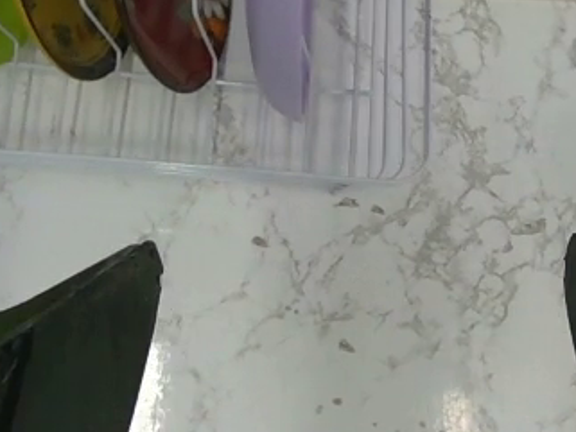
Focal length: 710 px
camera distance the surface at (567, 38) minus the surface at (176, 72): 97 millimeters.
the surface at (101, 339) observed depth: 122 millimeters.
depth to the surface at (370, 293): 455 millimeters.
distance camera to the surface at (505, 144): 477 millimeters.
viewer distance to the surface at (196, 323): 447 millimeters.
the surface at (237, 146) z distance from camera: 466 millimeters.
